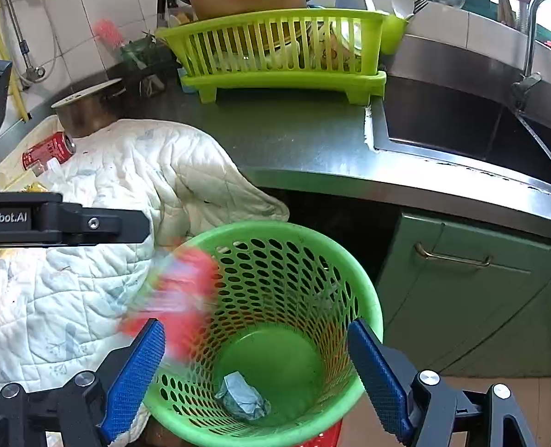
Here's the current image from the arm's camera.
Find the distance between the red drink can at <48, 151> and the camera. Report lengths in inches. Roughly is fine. 16 in
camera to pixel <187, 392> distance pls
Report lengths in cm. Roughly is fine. 29 cm
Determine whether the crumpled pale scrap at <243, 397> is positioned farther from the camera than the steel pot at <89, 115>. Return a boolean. false
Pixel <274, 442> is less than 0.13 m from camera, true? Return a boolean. false
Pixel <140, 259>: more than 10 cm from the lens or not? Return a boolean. true
